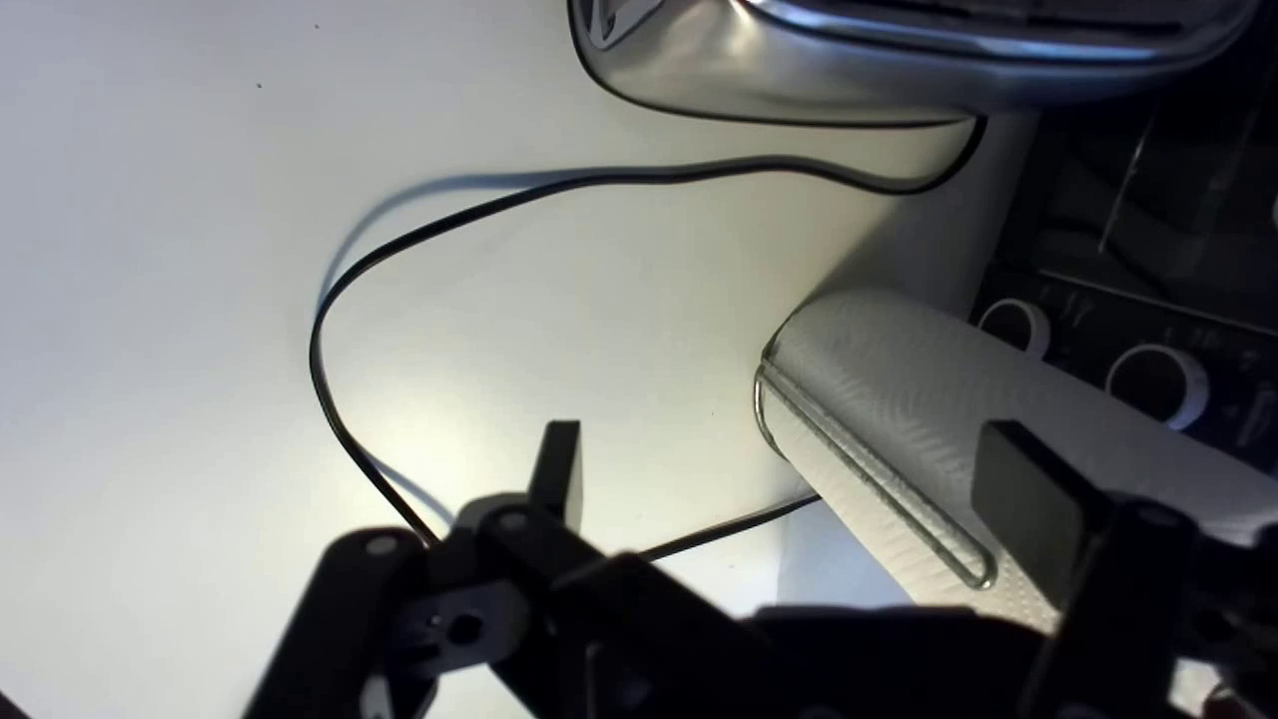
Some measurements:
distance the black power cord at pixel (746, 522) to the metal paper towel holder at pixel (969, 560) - 0.246 m
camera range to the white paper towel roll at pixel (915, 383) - 0.335 m
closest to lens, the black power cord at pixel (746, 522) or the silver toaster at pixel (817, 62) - the silver toaster
